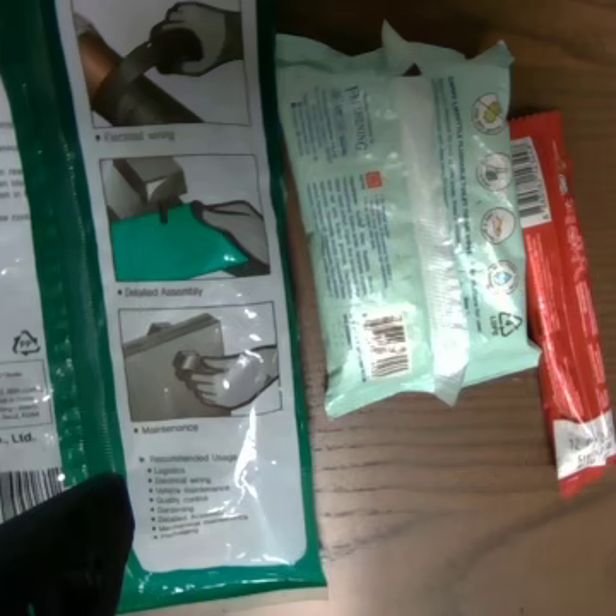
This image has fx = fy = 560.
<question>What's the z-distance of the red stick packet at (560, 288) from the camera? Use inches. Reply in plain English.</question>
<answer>The depth of the red stick packet at (560, 288) is 8.4 in.</answer>
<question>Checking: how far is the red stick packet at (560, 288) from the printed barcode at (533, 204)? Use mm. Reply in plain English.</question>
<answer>distance from the red stick packet at (560, 288) to the printed barcode at (533, 204) is roughly 35 mm</answer>
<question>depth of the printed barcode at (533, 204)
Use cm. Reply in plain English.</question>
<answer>The estimated depth of the printed barcode at (533, 204) from the camera is 20.3 cm.</answer>
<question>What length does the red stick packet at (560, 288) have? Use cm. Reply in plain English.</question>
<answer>In real life, the red stick packet at (560, 288) is about 15.4 cm long.</answer>
